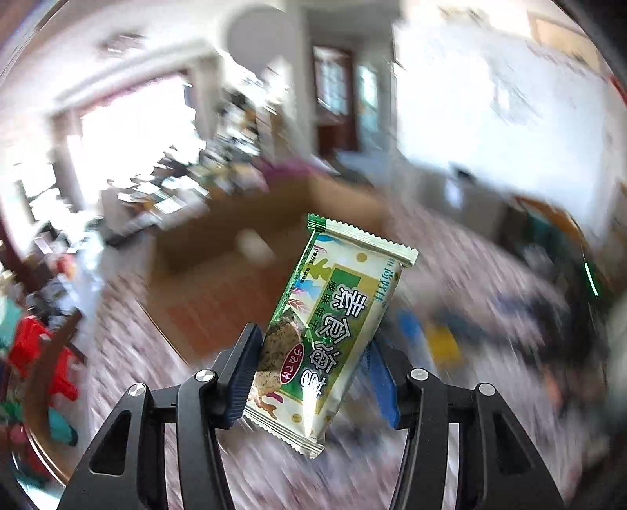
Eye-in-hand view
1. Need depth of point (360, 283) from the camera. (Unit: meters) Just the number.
0.109
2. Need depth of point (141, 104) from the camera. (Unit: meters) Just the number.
2.754
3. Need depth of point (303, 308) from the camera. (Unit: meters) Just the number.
0.112
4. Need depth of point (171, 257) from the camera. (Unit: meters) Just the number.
0.391
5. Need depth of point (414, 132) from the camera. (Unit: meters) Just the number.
1.109
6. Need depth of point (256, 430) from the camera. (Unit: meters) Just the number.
0.215
